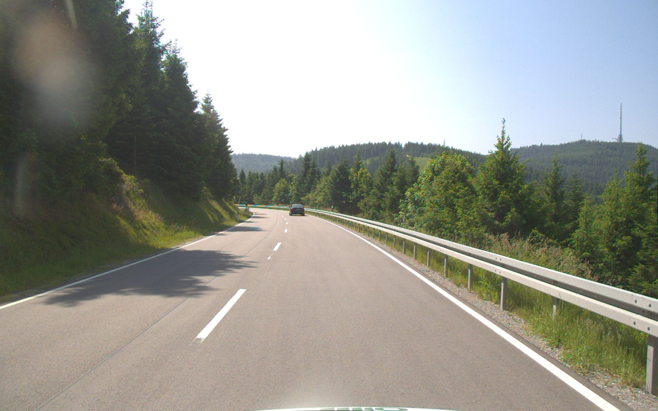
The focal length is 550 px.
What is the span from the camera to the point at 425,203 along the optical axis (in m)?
39.8

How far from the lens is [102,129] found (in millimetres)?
20828

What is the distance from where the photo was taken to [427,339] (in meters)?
6.43

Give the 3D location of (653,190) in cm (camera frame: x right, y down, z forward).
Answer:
(2217, -79, 3850)

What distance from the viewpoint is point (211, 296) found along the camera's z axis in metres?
9.26

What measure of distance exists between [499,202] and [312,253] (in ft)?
38.6

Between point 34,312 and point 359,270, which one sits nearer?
point 34,312

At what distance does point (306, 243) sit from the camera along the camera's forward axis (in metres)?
21.5

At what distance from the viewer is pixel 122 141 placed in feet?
127

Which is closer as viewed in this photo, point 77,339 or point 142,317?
point 77,339

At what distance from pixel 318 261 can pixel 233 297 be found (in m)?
6.09

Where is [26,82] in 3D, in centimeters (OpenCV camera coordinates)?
(-950, -353, 1708)

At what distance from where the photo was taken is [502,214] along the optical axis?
2687 cm

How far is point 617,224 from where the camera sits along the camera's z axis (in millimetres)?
31860

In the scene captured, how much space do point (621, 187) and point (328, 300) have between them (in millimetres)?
29176

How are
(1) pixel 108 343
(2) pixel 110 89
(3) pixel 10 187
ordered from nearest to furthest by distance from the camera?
(1) pixel 108 343 < (3) pixel 10 187 < (2) pixel 110 89

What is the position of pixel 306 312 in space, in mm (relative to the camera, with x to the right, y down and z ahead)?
(-404, 1508, 7954)

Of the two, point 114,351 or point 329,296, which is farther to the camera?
point 329,296

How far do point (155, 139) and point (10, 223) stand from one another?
22313 mm

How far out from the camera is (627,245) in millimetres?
30559

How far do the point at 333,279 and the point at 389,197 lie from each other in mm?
43592

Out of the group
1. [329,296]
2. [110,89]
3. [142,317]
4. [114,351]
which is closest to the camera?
[114,351]

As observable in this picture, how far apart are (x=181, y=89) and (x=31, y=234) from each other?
24709 mm
